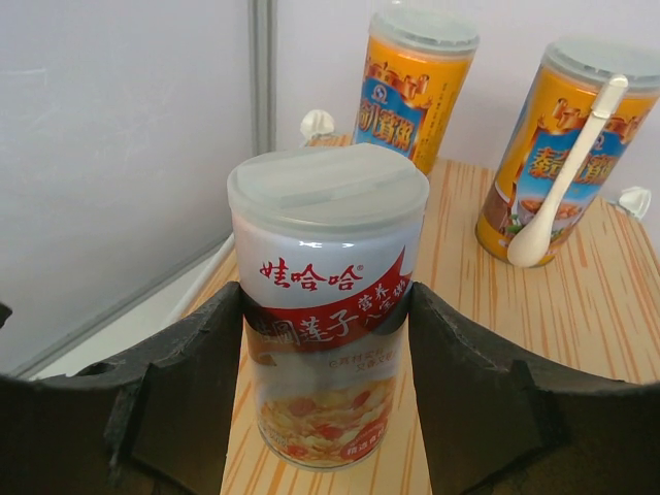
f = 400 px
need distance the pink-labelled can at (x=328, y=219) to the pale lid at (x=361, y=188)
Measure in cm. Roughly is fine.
2 centimetres

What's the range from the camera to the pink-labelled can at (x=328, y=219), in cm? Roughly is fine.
11 centimetres

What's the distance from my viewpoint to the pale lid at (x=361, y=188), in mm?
122 millimetres

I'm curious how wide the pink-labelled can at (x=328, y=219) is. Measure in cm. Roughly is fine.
5 centimetres

